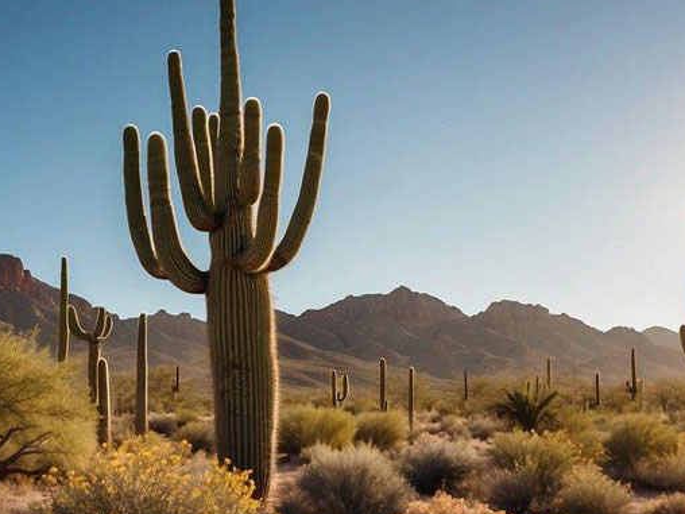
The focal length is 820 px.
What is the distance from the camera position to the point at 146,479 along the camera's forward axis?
7933mm

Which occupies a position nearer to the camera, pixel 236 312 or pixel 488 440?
pixel 236 312

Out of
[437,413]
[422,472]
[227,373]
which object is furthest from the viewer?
[437,413]

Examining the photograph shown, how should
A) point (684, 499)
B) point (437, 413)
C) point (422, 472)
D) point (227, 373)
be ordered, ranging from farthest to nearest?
point (437, 413) → point (422, 472) → point (684, 499) → point (227, 373)

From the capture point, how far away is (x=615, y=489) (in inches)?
520

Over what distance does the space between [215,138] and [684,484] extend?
36.8 feet

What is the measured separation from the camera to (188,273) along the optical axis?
455 inches

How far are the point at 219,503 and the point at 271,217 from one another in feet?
14.0

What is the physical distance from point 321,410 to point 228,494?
48.7ft

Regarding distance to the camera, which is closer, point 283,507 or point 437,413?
point 283,507

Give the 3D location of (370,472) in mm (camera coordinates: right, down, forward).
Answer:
(412, 3362, 12658)

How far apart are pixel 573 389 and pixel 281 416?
95.3 feet

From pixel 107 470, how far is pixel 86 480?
421 mm

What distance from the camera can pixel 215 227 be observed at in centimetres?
1164

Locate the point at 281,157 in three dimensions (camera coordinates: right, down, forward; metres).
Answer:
(-0.90, -1.43, 11.79)

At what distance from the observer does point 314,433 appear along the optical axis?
21652 millimetres

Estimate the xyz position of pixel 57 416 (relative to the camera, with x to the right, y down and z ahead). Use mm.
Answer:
(-5246, 2926, 14508)

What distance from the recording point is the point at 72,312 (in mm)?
21842

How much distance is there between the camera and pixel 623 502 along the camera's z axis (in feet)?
42.9

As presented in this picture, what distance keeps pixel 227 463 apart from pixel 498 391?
31059 millimetres

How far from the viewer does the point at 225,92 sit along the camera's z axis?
11895mm

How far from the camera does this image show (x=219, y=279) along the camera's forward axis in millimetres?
11364

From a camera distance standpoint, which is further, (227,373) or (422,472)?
(422,472)
